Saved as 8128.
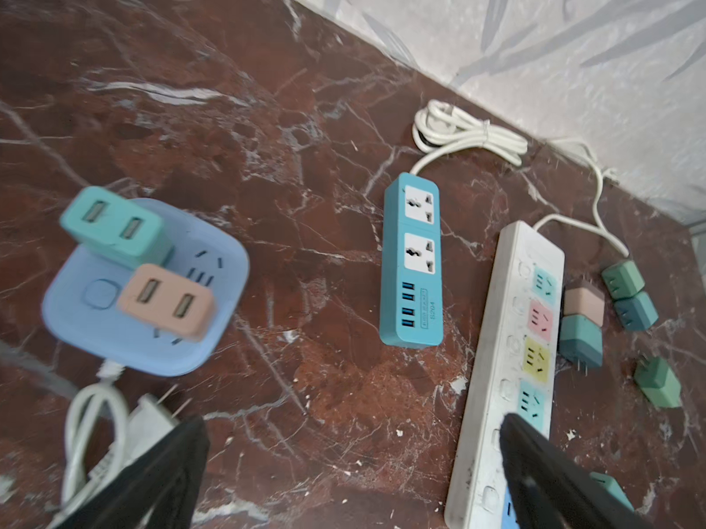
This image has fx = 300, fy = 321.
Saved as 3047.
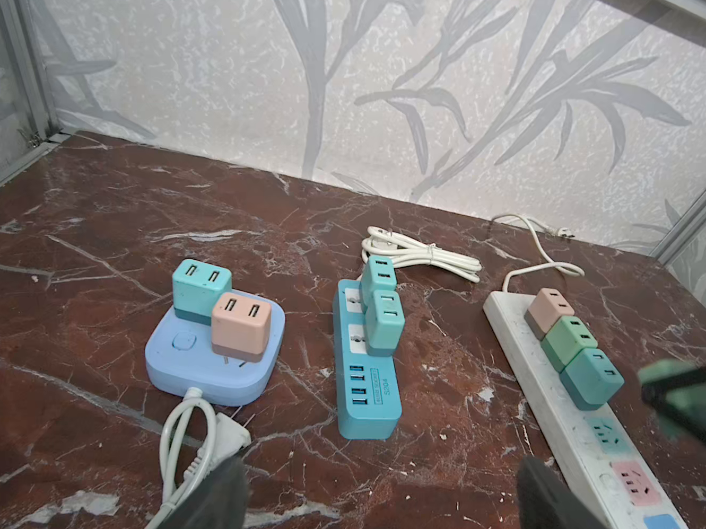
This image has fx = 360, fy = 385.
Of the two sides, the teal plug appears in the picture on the left.
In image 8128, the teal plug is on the right.
